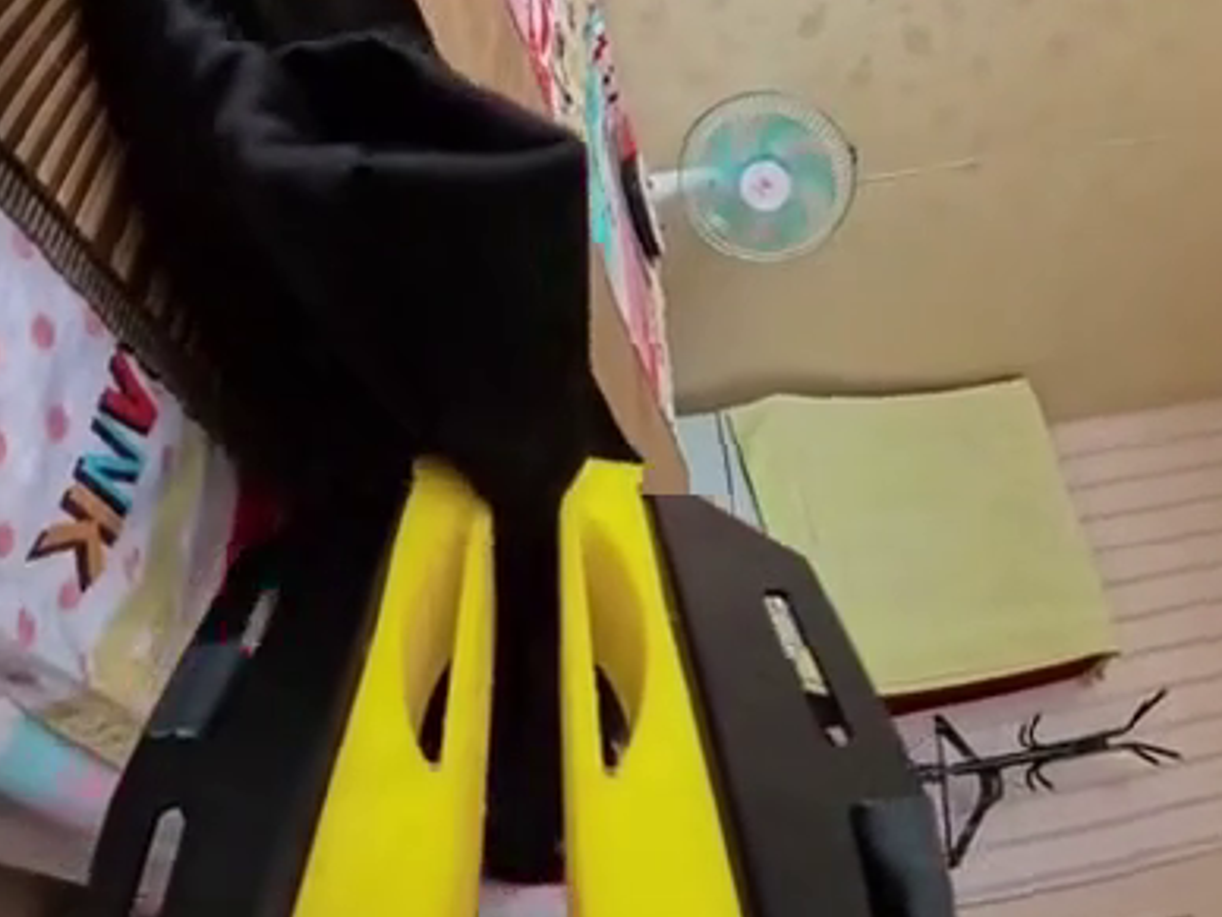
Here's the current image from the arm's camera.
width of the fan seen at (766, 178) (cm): 46
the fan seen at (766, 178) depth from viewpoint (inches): 86
